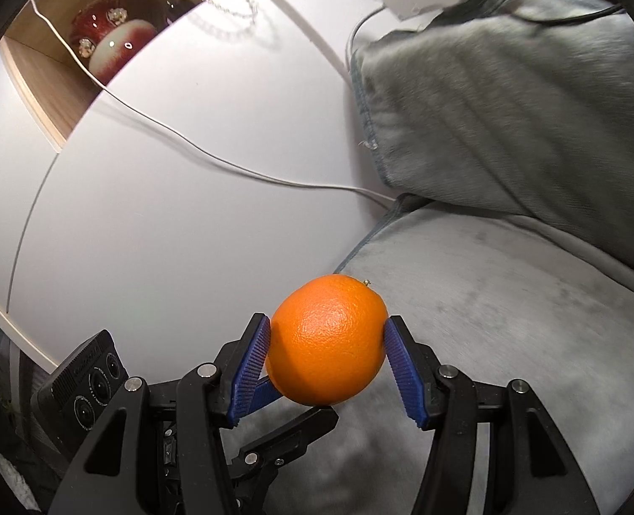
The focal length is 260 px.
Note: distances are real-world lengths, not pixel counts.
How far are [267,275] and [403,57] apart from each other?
0.963 feet

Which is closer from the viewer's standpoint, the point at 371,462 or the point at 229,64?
the point at 371,462

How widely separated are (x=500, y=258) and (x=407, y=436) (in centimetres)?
17.8

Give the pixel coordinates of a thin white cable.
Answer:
[221, 162]

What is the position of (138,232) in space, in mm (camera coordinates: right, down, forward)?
(-205, -29, 246)

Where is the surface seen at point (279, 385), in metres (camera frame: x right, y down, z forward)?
(-0.019, 0.064, 0.118)

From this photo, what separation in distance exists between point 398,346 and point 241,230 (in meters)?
0.245

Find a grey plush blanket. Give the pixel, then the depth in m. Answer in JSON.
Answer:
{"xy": [512, 309], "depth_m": 0.167}

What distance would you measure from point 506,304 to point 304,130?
27.8cm

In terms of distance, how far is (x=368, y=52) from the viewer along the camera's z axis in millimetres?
220

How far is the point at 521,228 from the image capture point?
0.199 metres

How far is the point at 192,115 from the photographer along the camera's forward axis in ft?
0.742

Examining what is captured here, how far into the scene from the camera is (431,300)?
0.757 feet

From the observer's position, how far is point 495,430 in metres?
0.055

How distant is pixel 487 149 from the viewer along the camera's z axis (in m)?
0.181

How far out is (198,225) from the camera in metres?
0.273

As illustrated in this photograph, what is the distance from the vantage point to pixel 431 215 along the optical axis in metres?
0.291

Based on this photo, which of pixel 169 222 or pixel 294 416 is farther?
pixel 169 222

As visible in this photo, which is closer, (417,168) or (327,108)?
(417,168)
